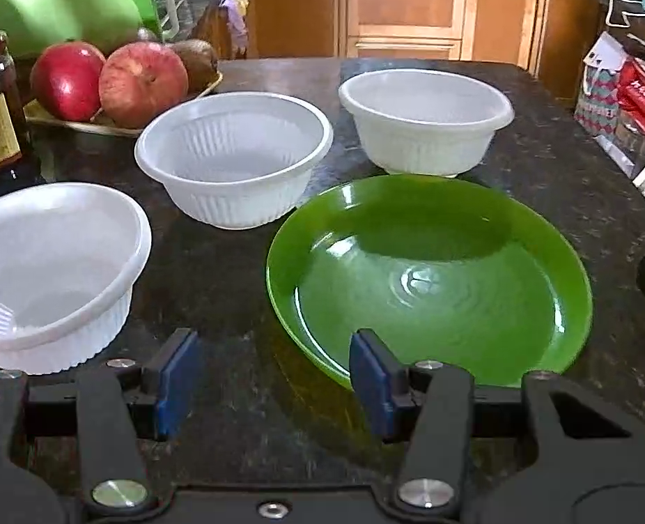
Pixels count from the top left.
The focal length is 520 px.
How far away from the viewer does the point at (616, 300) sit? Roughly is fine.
30cm

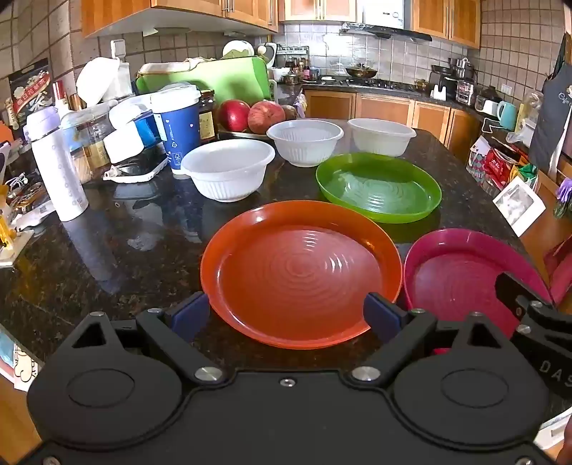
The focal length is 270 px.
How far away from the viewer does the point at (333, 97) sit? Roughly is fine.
235cm

